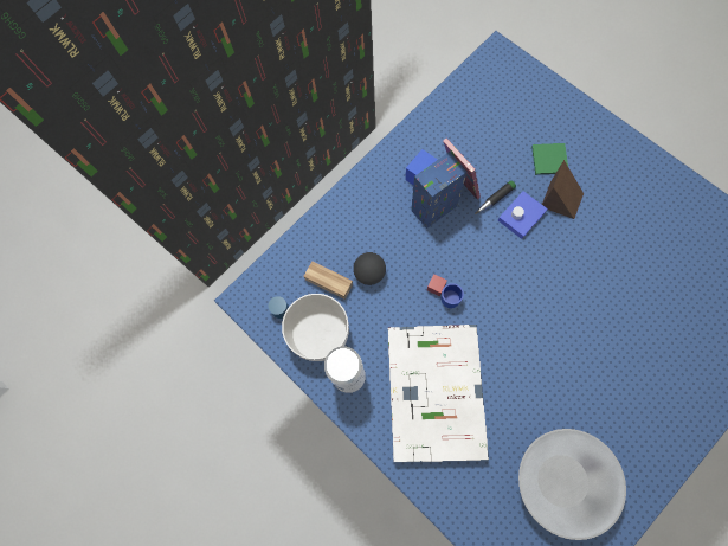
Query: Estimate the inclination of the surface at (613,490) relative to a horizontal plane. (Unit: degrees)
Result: 55
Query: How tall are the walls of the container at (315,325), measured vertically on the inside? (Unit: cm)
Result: 6
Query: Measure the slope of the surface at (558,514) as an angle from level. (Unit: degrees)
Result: 43
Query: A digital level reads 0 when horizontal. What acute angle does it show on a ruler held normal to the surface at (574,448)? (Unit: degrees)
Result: 46
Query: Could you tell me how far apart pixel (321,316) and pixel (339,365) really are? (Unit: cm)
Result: 17
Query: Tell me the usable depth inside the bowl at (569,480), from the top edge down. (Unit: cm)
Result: 4
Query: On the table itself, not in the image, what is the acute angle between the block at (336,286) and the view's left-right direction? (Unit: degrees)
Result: 27
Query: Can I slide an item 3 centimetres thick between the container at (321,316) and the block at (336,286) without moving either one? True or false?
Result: False
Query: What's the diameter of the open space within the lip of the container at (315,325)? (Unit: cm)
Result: 10
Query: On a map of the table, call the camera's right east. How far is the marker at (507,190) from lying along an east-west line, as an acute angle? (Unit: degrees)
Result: 39
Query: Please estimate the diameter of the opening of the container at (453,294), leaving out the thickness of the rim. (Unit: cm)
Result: 3
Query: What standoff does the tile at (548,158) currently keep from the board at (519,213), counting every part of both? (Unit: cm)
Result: 5
